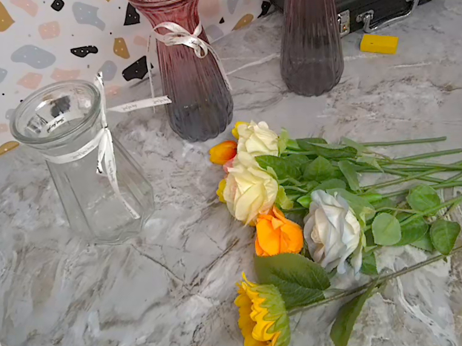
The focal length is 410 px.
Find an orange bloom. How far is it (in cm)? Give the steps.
Location: (278, 233)
Edge pixels: (256, 231), (302, 231)
Span in pixels = 302 - 256 = 46 px
True span ~ 5.1 cm
Depth = focal length * true span / span in pixels = 410 * 5.1 / 46 = 45.5 cm
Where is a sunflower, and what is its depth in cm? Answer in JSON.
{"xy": [266, 331], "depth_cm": 36.2}
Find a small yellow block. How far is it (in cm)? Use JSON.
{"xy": [375, 44], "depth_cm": 69.0}
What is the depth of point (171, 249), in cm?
50.4
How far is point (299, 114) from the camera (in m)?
0.628
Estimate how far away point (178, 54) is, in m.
0.510
